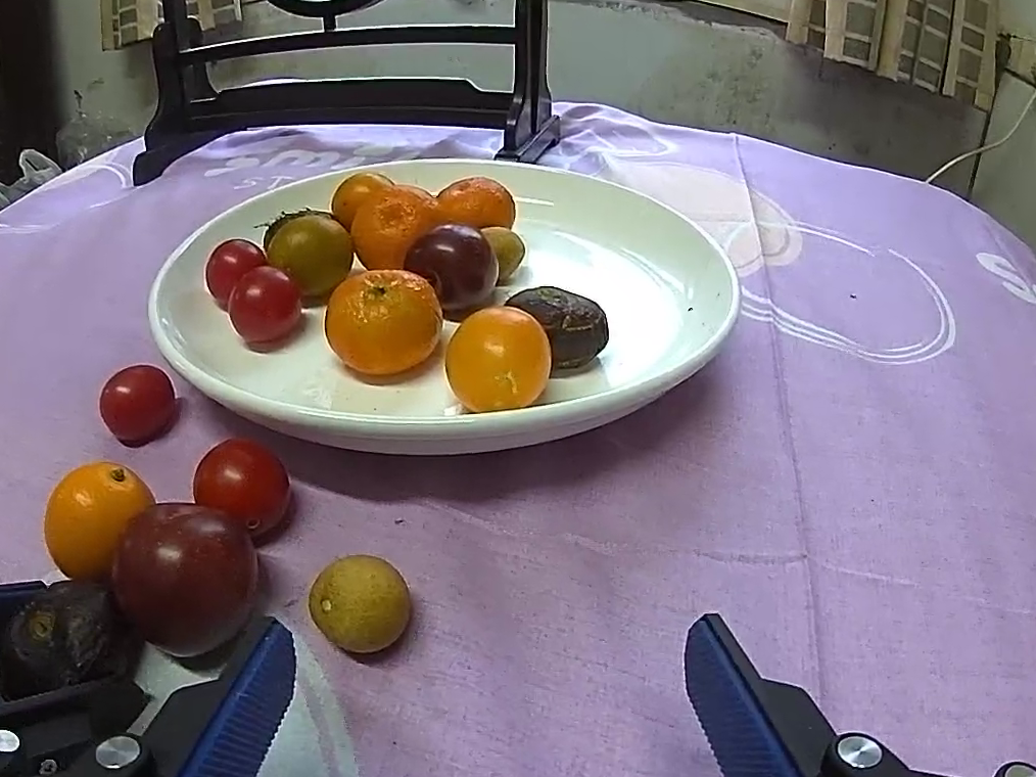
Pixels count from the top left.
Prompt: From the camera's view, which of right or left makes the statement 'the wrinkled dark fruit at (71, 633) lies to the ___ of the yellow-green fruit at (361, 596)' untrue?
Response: Right

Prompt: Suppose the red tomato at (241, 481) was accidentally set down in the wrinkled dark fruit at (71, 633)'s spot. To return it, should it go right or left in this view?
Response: Right

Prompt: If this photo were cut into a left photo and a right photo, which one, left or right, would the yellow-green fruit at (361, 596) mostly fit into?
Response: Left

